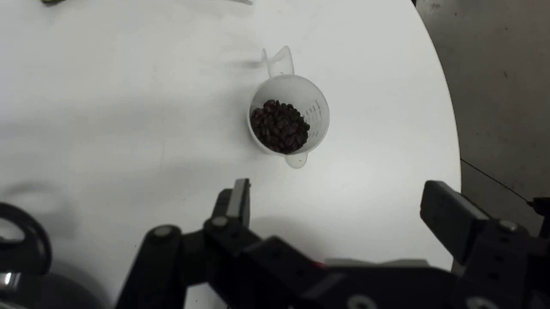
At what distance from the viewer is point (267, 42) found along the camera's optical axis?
1.345 ft

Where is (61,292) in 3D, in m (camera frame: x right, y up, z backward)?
(-0.229, -0.148, -0.339)

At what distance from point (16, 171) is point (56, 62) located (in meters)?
0.132

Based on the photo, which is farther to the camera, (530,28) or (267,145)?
(530,28)

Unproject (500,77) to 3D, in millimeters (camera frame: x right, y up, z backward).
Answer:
(985, 336, -1380)

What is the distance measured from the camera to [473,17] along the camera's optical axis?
55.32 inches

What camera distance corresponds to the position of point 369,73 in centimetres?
42.6

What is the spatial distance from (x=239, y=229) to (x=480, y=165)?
1.484 metres

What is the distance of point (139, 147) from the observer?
37.5 cm

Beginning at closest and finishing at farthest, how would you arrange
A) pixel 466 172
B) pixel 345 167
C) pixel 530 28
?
pixel 345 167, pixel 466 172, pixel 530 28

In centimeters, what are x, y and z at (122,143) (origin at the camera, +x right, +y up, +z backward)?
(-18.0, 1.4, -37.3)

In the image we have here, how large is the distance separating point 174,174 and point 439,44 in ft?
4.565

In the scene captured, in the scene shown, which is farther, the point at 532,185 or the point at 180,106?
the point at 532,185

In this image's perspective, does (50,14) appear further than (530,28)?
No

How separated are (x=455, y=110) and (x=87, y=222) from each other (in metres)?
1.404

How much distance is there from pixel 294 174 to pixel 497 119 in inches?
52.79

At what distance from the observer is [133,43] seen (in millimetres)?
386

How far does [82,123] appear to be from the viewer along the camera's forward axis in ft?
1.211

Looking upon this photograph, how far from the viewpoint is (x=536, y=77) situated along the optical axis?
140.5 cm

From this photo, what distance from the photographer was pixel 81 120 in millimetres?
369

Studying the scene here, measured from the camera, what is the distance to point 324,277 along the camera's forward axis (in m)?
0.082

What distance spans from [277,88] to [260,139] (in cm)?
6.3

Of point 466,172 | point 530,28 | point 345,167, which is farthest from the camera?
point 530,28
